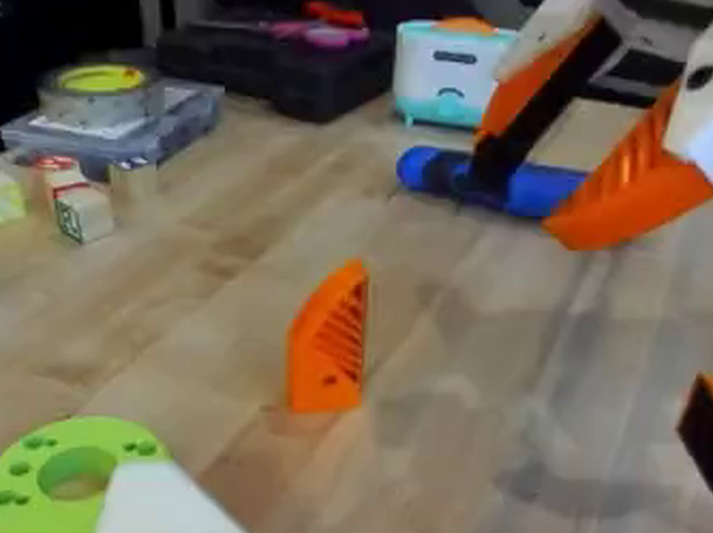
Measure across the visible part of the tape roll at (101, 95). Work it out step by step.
True span ≈ 10.7 cm
Edge pixels: (42, 100), (161, 90)
Span in the image = sqrt((161 - 42)^2 + (100 - 90)^2) = 119 px
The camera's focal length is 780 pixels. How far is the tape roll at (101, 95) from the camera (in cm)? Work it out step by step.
Distance from the camera = focal length * true span / span in the image = 780 * 10.7 / 119 = 70.1 cm
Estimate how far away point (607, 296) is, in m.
0.555
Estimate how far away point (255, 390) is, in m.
0.461
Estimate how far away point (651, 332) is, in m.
0.519
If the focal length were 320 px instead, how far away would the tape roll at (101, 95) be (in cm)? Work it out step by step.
Distance from the camera = focal length * true span / span in the image = 320 * 10.7 / 119 = 28.8 cm
